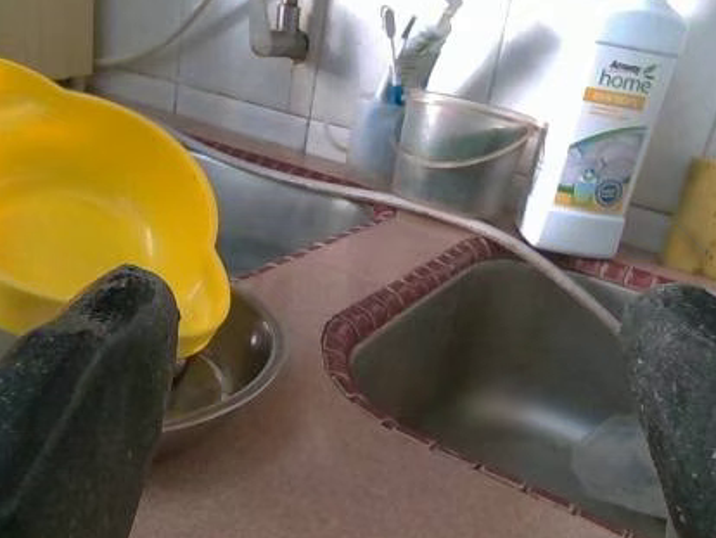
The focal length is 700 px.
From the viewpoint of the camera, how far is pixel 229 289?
0.269m

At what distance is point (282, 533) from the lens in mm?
225

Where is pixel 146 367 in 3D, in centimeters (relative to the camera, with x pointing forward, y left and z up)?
(8.5, 2.6, -1.2)

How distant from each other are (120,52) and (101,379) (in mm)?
883

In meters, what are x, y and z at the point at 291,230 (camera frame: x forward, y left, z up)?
(0.691, 0.066, 0.038)

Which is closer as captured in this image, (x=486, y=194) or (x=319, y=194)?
(x=486, y=194)

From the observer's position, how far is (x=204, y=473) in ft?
0.805

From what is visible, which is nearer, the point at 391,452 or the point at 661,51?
the point at 391,452

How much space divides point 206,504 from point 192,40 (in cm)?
68.7

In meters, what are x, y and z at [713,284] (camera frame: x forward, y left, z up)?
(0.556, -0.283, -0.012)

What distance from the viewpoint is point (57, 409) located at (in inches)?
2.49

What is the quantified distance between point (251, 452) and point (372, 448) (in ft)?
0.160

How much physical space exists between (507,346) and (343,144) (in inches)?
11.45

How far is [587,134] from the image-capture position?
0.529 meters

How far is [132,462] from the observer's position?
0.081 meters

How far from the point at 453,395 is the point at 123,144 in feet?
1.225

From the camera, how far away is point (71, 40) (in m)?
0.819

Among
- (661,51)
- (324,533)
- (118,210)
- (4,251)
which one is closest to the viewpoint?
(324,533)

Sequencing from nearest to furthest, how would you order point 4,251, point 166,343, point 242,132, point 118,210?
1. point 166,343
2. point 4,251
3. point 118,210
4. point 242,132

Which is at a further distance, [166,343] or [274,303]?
[274,303]

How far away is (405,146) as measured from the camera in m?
0.593

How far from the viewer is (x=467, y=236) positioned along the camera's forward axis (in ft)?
1.883

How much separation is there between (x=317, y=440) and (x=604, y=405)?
37.3cm
